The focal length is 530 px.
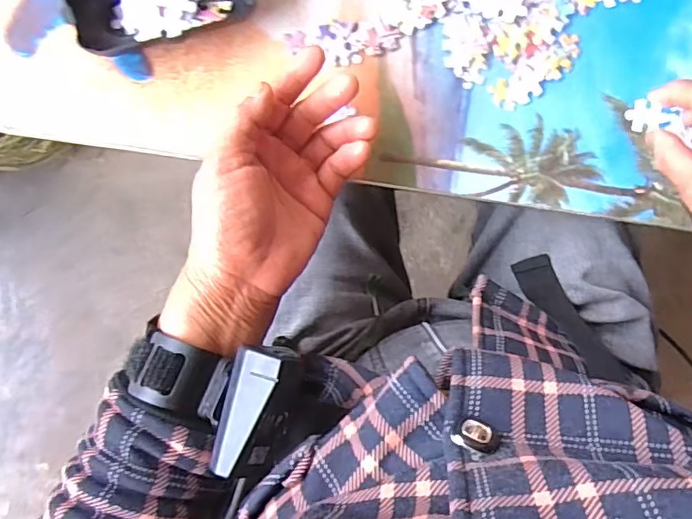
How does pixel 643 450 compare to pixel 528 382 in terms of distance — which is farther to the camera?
pixel 528 382

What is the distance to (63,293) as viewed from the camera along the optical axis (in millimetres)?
862

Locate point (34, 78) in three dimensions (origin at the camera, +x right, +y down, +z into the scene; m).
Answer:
(-0.194, -0.114, 0.362)

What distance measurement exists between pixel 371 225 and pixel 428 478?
25.2 cm

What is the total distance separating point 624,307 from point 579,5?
0.754 ft

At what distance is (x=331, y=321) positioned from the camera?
1.328 ft

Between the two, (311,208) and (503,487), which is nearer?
(503,487)

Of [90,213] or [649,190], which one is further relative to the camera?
[90,213]

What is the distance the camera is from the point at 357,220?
0.433 meters

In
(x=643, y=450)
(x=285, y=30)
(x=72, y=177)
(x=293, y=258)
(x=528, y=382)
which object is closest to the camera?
(x=643, y=450)

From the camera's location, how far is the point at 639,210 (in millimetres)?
381

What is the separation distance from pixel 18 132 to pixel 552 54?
1.183ft

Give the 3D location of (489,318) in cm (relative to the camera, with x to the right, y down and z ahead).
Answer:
(10.1, 4.1, 35.6)

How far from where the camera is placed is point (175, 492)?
0.297m

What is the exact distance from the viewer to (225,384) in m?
0.294

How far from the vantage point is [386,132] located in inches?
14.69

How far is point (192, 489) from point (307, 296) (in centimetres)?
15.4

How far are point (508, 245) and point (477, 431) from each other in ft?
0.808

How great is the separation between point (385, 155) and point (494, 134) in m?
0.081

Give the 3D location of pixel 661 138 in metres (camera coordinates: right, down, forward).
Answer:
(0.211, -0.081, 0.331)

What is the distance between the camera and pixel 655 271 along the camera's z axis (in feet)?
2.948

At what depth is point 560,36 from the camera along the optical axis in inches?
14.42

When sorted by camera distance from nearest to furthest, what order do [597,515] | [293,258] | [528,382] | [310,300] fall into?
[597,515], [528,382], [293,258], [310,300]
